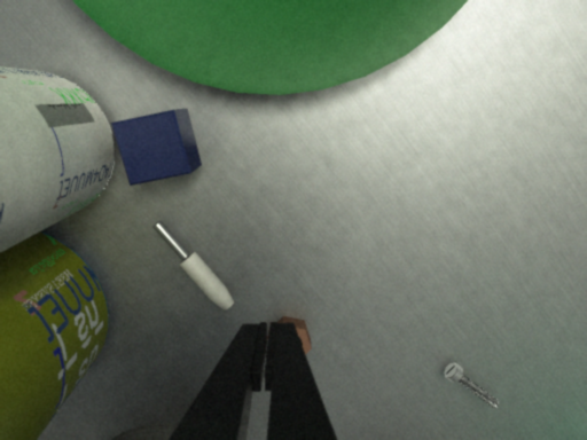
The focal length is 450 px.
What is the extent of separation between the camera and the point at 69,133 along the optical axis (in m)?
0.135

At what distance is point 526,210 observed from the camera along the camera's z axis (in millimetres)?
180

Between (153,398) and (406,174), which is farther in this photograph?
(153,398)

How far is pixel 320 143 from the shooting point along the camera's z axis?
172 mm

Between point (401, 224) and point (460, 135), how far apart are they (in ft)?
0.132

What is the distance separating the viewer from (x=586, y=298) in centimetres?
19.0

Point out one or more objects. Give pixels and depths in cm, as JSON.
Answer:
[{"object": "plug", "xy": [197, 269], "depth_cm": 17.7}, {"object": "block", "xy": [157, 146], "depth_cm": 15.0}, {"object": "bolt", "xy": [459, 376], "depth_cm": 19.1}]

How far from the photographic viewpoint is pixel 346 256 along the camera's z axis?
0.184 meters

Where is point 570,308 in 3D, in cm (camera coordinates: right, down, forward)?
(11.7, 3.8, 19.1)

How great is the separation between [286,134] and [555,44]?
0.338 ft

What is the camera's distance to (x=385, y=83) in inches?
6.56

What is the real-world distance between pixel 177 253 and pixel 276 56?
0.083 meters

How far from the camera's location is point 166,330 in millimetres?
192

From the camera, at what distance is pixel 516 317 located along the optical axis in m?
0.192

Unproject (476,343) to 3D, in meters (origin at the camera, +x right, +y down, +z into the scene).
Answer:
(0.079, 0.053, 0.195)

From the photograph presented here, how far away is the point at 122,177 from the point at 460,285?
143mm
